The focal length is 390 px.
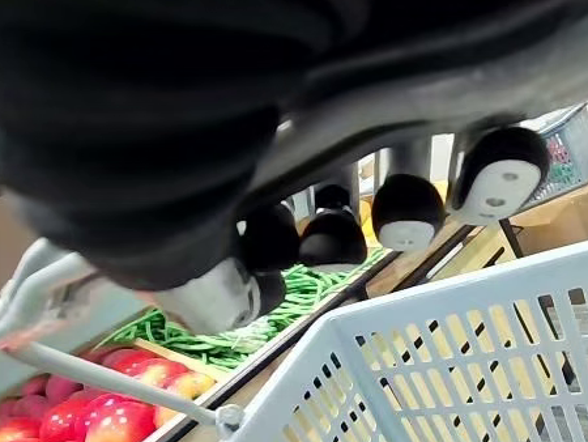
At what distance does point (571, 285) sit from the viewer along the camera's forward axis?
221 mm

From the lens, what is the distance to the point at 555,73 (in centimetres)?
6.5

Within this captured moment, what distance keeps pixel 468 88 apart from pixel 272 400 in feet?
0.766

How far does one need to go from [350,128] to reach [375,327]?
0.814 feet

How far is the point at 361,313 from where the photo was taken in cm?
29.9

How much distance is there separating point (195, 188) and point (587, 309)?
0.258 m

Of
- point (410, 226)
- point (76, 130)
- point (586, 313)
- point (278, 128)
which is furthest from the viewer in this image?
point (586, 313)

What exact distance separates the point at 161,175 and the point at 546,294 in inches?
10.40

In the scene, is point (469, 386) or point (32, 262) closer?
point (32, 262)

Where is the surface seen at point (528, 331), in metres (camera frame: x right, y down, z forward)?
(0.158, 0.074, 0.247)

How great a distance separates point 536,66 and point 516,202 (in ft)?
0.125

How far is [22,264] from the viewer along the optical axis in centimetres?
11.3

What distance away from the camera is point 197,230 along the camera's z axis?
0.071m

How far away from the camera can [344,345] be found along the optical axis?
310 millimetres

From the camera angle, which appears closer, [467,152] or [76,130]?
[76,130]

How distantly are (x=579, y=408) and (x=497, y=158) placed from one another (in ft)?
0.839

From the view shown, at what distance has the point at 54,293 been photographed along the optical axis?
108 mm

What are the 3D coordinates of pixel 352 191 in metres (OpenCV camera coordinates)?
(0.019, -0.009, 0.129)

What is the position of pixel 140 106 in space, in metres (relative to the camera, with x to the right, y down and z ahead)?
(-0.019, -0.014, 0.052)

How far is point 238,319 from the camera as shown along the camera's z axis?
0.105 metres

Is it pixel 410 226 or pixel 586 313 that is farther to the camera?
pixel 586 313

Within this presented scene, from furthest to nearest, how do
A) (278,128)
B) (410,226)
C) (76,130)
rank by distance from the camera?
(410,226) > (278,128) > (76,130)

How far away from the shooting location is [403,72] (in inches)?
2.63
